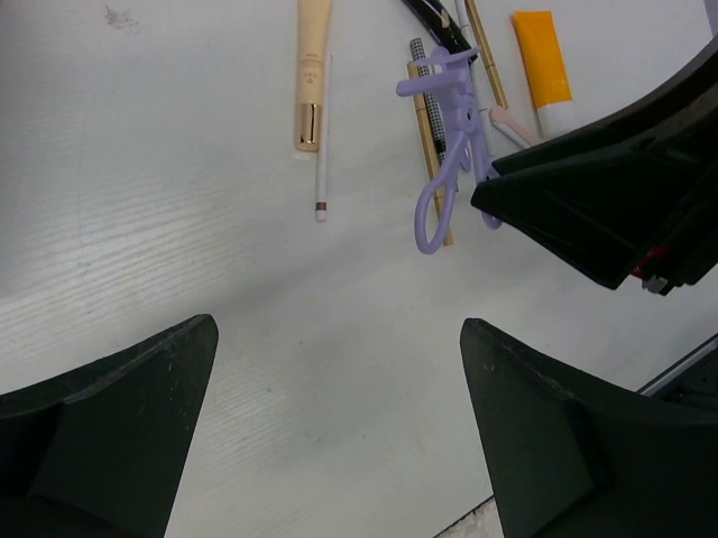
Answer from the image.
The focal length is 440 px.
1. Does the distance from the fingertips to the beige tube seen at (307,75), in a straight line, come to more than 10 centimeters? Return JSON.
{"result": true}
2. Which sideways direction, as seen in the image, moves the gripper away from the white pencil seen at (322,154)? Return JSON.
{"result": "right"}
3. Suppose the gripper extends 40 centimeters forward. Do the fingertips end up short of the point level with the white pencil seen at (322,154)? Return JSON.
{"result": false}
